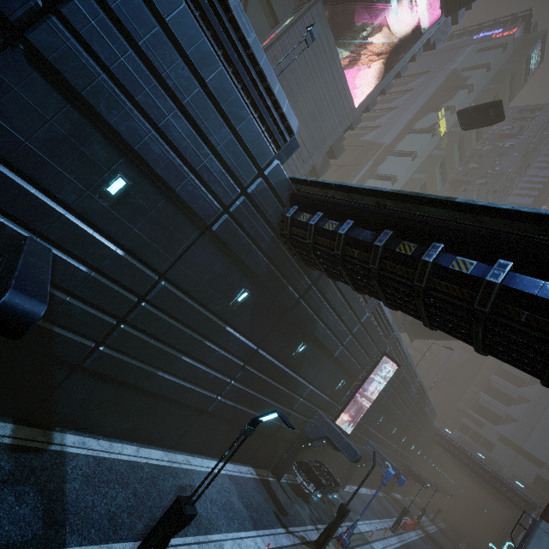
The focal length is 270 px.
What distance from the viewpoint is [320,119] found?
23766mm

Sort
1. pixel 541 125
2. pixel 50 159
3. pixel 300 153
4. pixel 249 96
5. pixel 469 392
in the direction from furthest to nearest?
1. pixel 469 392
2. pixel 541 125
3. pixel 300 153
4. pixel 249 96
5. pixel 50 159

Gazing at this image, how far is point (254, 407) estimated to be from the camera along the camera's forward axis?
1449 cm

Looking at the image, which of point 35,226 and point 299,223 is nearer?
point 35,226

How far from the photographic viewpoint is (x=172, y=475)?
11.2 metres

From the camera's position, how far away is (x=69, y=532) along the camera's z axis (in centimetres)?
690

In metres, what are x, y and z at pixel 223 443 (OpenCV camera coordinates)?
(-2.68, 8.85, 14.41)

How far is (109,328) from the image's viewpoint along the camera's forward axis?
28.7 feet

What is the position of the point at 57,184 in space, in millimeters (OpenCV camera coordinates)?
(-5505, -2291, 6949)

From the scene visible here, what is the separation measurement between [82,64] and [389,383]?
28009 millimetres

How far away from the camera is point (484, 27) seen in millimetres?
58562

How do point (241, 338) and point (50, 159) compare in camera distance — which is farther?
point (241, 338)

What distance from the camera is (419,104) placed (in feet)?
180

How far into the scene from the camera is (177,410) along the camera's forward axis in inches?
466

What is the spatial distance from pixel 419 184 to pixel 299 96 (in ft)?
110

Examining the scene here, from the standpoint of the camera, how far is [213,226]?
965 cm

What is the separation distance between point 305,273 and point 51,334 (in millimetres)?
9752

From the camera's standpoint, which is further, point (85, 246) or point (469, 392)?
point (469, 392)

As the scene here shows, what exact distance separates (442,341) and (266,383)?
82.1 meters

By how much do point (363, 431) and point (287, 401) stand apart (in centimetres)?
1348

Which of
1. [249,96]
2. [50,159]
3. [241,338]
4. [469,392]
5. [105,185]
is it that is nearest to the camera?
[50,159]

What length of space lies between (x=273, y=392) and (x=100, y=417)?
8.14 metres

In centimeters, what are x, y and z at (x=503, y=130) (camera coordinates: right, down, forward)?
(5549, -3487, 6662)
